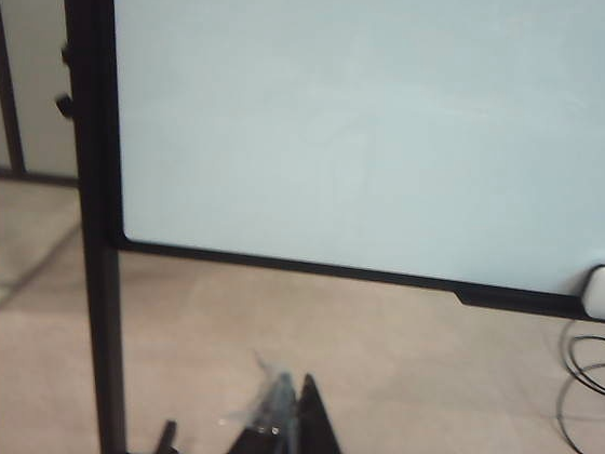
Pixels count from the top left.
Input: Are my finger tips less than 690 mm off from the whiteboard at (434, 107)?
[a] Yes [b] No
Output: a
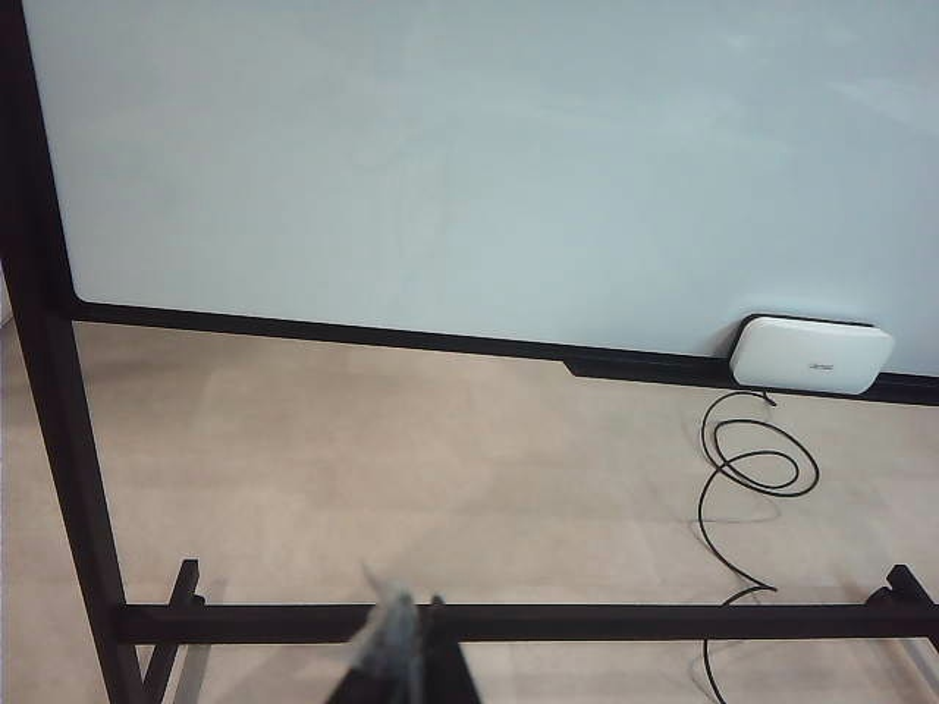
Input: Are my finger tips less than 800 mm off from the whiteboard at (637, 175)?
[a] Yes [b] No
Output: a
